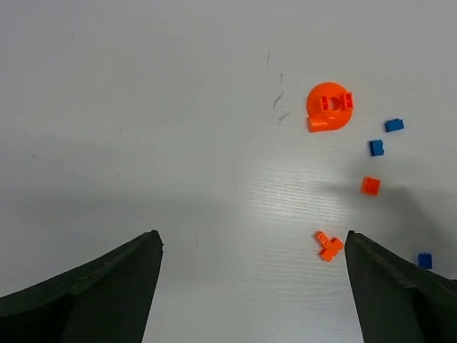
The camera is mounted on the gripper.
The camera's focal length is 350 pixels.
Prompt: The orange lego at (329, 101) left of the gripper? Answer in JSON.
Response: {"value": false}

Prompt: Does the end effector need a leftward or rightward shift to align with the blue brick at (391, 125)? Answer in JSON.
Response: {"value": "right"}

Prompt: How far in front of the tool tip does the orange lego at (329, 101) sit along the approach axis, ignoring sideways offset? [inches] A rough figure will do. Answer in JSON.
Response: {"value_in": 8}

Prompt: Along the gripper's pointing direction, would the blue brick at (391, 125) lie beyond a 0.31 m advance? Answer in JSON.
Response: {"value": false}

